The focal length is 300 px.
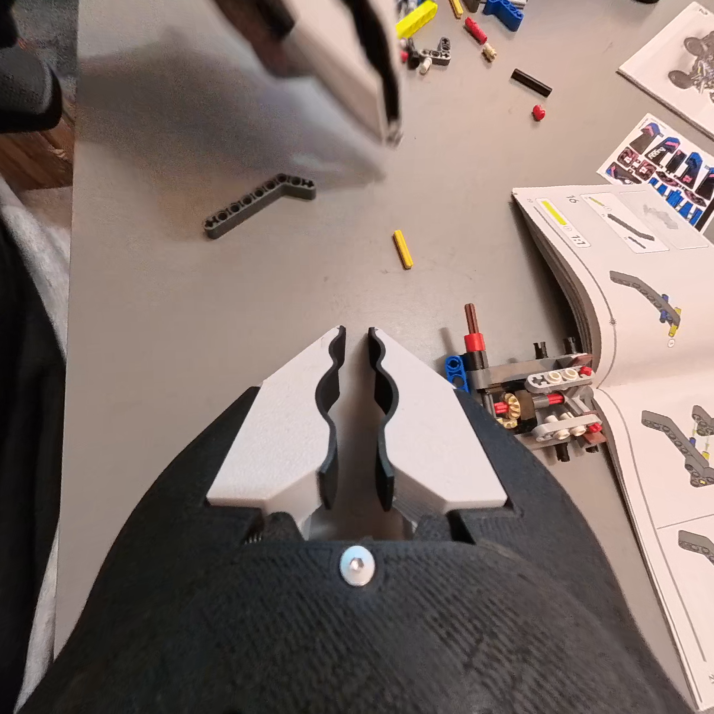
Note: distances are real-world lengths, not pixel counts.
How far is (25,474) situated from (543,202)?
1.053 feet

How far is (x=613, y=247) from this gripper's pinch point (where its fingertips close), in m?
0.151

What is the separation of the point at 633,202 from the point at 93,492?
335mm

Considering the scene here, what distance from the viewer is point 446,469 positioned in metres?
0.070

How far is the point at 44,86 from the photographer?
0.231m

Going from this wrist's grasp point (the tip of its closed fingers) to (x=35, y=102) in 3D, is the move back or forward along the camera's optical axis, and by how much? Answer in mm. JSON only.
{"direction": "forward", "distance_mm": 73}

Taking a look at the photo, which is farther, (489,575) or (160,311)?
(160,311)

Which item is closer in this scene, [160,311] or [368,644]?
[368,644]

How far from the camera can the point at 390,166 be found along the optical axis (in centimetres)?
18.9

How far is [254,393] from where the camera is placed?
3.61 inches

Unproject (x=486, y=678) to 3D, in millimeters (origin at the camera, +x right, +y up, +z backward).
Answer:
(17, -42, -39)

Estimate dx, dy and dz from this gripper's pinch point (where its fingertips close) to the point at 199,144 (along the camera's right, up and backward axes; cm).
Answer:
(-9.4, 11.3, -2.6)

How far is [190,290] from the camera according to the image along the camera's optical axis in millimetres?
154

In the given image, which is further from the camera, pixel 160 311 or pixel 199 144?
pixel 199 144

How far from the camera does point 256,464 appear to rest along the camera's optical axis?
70 millimetres

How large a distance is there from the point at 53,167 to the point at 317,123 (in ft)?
2.708

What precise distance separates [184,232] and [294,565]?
173 millimetres

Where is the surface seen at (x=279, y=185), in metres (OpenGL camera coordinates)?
(-0.044, 0.097, -0.170)

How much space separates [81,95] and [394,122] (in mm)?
189

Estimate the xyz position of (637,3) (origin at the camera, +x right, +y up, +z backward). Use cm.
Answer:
(24.8, 31.3, -26.5)

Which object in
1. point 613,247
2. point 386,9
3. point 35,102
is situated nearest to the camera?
point 386,9

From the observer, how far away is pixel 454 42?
0.227m

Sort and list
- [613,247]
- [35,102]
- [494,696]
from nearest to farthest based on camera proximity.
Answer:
[494,696], [613,247], [35,102]

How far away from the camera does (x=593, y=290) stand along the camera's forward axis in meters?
0.151

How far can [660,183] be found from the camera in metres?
0.208

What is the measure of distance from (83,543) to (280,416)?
0.112 m

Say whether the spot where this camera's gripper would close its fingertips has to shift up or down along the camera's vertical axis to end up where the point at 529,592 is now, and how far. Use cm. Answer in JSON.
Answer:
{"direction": "down", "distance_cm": 5.1}
